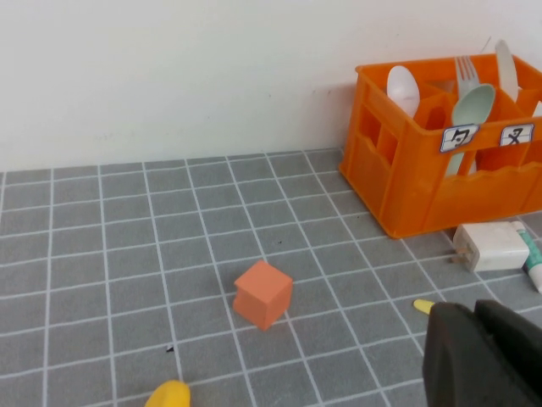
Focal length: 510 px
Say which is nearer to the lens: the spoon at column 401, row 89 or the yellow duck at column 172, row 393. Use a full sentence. The nearer to the camera, of the spoon at column 401, row 89 and the yellow duck at column 172, row 393, is the yellow duck.
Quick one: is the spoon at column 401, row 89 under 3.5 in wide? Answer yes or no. yes
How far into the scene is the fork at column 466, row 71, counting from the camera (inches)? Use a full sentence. The camera is separated from the fork at column 466, row 71 by 22.2 in.
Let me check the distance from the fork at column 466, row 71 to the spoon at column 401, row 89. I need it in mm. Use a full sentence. The spoon at column 401, row 89 lies at a distance from the fork at column 466, row 71 of about 95 mm.
